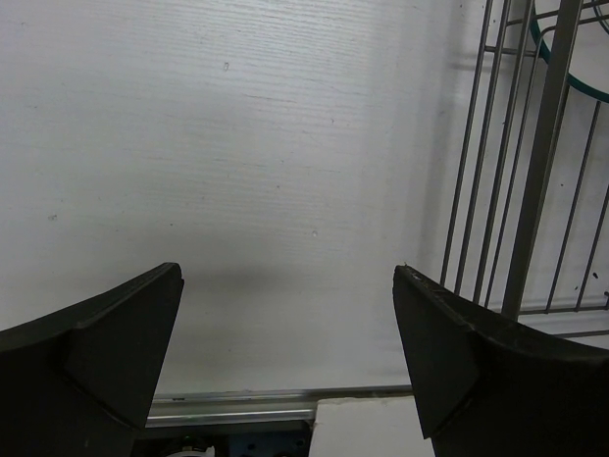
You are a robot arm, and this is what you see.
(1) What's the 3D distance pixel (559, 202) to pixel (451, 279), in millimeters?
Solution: Close to 109mm.
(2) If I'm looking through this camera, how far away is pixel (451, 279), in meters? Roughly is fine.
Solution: Depth: 0.31m.
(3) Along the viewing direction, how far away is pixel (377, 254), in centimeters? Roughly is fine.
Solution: Roughly 29cm from the viewpoint.
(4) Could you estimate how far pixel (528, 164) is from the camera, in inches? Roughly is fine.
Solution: Looks like 12in.
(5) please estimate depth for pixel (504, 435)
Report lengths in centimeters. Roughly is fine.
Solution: Around 7cm.
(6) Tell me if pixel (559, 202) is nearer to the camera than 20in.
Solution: yes
